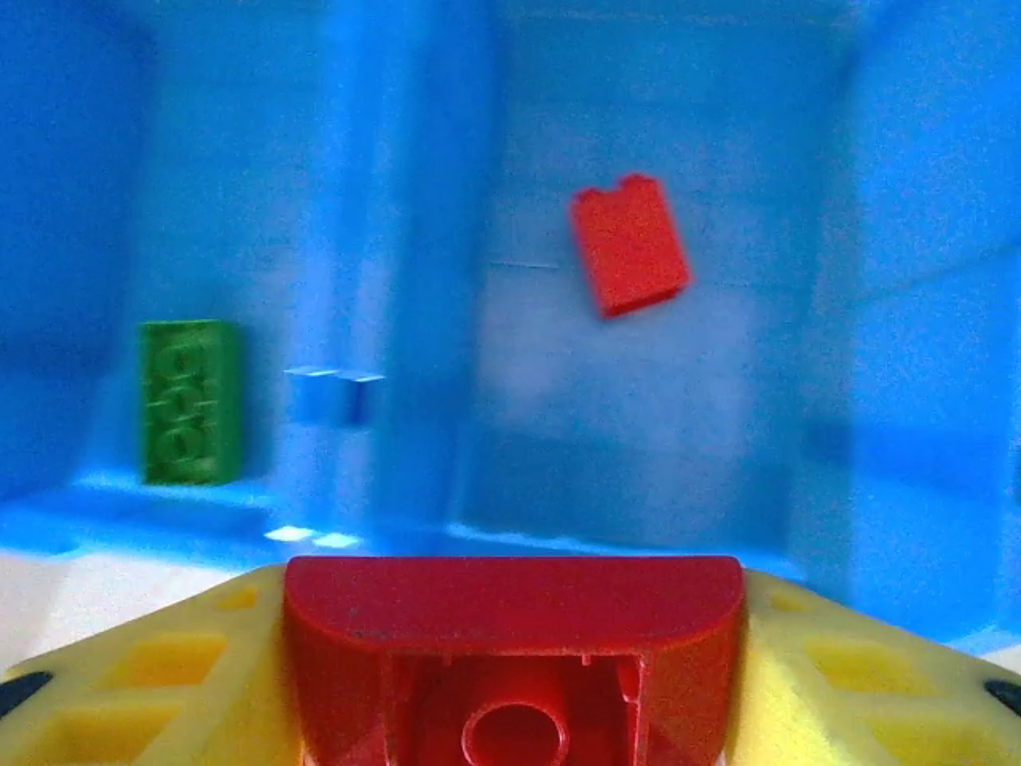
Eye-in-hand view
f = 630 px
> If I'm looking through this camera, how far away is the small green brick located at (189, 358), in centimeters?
Depth: 23.9 cm.
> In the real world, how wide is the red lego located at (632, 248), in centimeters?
It's about 3.2 cm across.
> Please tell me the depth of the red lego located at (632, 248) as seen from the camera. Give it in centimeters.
The camera is 21.1 cm from the red lego located at (632, 248).
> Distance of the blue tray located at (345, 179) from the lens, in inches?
10.0 in from the camera.
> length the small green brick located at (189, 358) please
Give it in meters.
Looks like 0.063 m.
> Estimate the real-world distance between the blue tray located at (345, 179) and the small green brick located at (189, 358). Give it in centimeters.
It's about 9.4 cm.
